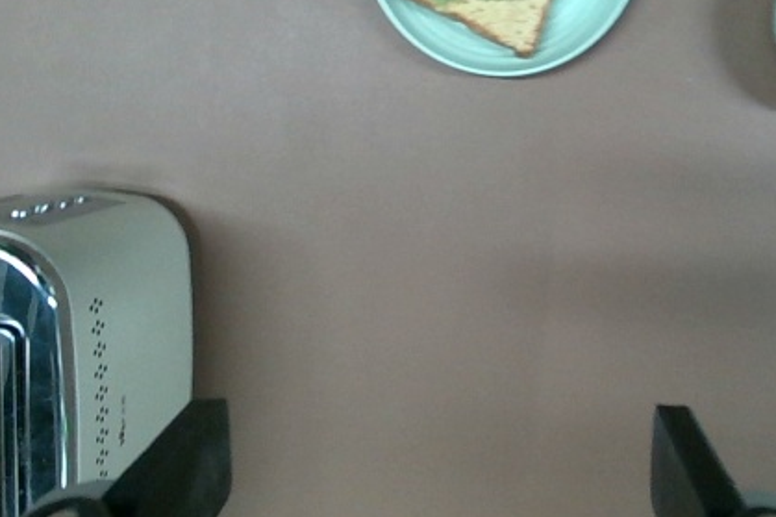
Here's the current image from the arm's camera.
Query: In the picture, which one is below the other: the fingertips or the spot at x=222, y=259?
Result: The fingertips appear below the spot at x=222, y=259 in the picture.
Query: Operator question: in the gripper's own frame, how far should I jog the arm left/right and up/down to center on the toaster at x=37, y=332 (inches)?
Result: It's 9.3 in to the left and 1.8 in down in the gripper's frame.
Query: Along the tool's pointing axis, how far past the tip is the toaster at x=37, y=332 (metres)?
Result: It's 0.220 m.
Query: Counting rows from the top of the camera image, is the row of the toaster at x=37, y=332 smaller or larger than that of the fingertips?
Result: The row number is smaller for the toaster at x=37, y=332.
